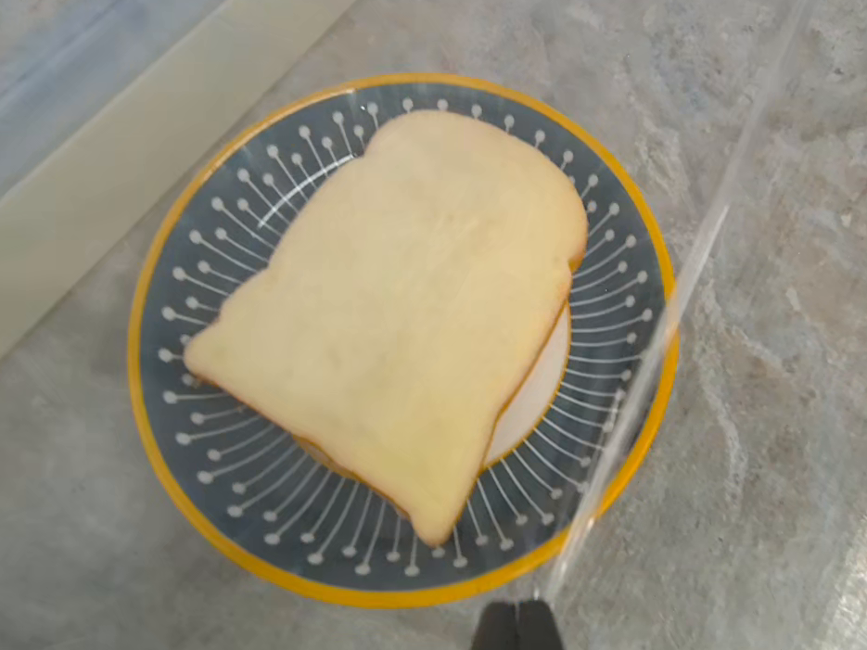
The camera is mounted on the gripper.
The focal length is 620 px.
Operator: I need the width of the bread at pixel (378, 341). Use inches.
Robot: 4.2 in wide.
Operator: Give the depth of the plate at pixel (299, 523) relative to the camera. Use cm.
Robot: I'd estimate 20.7 cm.
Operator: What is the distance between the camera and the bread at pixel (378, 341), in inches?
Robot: Estimated at 8.7 in.
